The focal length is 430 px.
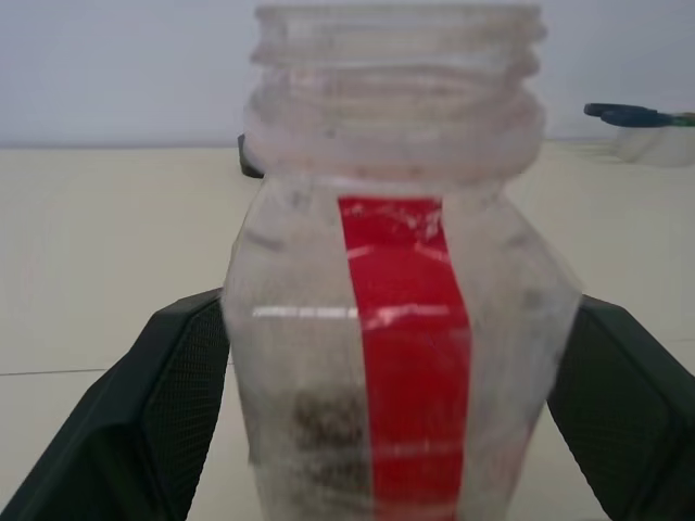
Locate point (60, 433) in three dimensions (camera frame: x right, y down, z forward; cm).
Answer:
(-3.9, 2.3, 5.8)

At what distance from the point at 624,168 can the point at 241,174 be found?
0.390 metres

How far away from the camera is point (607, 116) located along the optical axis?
42.8cm

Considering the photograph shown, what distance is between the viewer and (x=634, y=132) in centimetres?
44.7

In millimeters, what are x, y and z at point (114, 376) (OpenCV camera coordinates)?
(-34, 17, 62)

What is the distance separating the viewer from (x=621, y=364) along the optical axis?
6.8cm

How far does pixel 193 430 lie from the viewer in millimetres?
71

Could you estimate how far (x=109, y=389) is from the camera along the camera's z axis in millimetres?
60

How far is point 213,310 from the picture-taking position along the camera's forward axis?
0.083 m

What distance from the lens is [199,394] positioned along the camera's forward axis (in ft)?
0.243

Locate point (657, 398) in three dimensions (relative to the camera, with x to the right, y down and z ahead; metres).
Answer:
(0.044, 0.020, 0.061)

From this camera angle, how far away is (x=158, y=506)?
0.062 metres

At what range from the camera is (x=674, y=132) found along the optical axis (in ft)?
1.438
